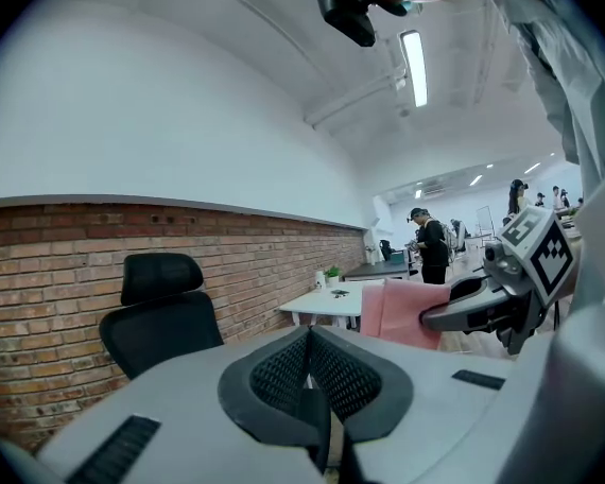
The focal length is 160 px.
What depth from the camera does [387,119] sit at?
2.404m

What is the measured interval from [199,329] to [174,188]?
710 mm

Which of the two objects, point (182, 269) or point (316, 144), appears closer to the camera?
point (182, 269)

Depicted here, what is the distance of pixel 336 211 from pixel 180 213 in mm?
1867

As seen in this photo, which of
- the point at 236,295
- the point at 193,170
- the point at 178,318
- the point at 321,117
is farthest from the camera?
the point at 321,117

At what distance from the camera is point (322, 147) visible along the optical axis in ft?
7.801

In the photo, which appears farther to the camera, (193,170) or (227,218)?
(227,218)

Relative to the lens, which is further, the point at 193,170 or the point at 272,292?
the point at 272,292

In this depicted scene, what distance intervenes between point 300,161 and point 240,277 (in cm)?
140.4

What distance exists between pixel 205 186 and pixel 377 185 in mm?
3430

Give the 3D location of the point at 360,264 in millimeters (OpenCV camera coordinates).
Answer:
(1204, 473, 3174)

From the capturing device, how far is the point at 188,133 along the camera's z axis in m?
0.724

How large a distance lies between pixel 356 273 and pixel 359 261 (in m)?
0.852

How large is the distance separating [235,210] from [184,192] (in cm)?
36.6

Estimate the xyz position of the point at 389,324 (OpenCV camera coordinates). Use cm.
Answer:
(10.5, 10.0, 16.5)

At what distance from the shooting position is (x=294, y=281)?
57.48 inches

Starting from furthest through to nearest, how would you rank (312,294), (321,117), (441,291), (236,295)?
(321,117)
(312,294)
(236,295)
(441,291)

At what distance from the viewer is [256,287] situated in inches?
44.01

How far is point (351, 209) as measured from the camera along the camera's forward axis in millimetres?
2820

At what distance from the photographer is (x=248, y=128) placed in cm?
114.6

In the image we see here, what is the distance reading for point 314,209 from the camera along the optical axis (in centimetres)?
171.7

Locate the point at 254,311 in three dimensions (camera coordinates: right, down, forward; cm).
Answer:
(-34.5, 49.1, 105.0)

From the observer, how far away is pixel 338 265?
7.487ft
